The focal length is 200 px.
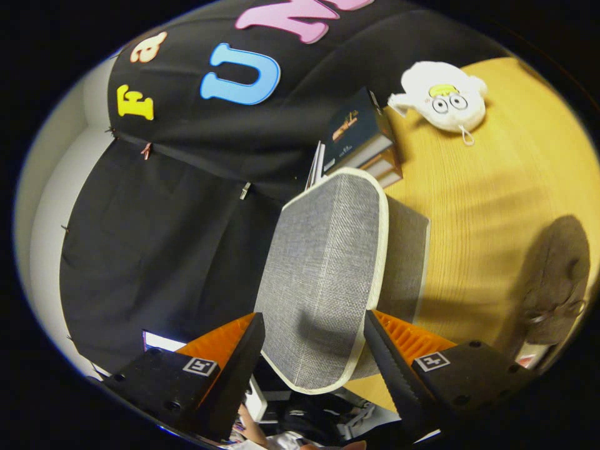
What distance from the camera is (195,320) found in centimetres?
82.1

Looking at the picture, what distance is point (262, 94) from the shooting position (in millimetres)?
641

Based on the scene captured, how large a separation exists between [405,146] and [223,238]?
37.55 inches

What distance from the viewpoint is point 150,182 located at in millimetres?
951

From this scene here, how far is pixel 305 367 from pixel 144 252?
3.486 ft

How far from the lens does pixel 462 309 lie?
173 mm

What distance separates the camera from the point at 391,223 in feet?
0.689

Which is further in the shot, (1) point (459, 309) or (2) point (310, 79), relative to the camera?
(2) point (310, 79)

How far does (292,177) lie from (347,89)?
625 millimetres

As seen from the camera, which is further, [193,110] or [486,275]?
[193,110]

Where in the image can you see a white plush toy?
[441, 97]

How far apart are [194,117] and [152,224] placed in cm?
65.6

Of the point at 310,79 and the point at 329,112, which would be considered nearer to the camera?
the point at 310,79

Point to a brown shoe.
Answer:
(560, 281)

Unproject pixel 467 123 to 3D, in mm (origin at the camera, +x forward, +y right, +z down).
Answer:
(196, 252, -187)

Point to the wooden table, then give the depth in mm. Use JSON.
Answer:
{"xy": [491, 206], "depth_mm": 179}

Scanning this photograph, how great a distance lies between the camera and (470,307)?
0.163 meters

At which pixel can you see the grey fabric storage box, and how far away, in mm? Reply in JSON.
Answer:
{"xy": [410, 250], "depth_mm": 227}

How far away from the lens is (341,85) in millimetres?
545

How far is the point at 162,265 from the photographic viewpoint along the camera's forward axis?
850mm

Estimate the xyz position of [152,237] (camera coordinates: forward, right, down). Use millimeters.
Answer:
(872, -774, 66)
